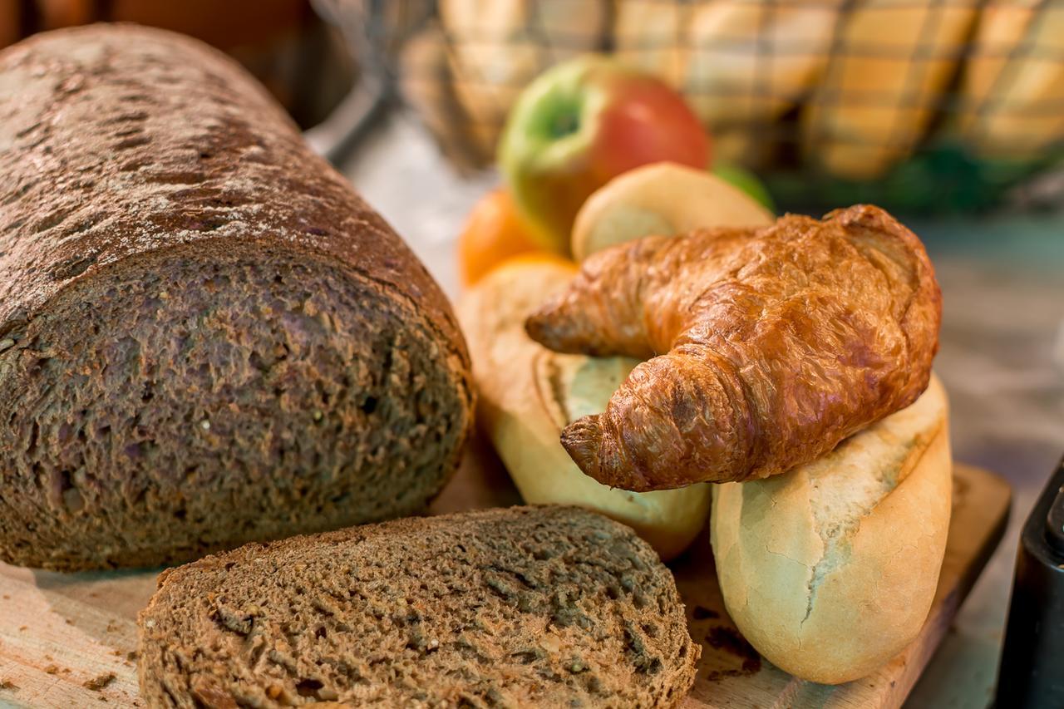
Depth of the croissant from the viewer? 37.8 cm.
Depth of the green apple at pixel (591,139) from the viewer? 57.5 cm.
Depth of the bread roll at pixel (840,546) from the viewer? 37.8 cm.
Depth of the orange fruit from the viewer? 62.1 cm.
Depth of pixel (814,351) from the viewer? 38.1 cm.
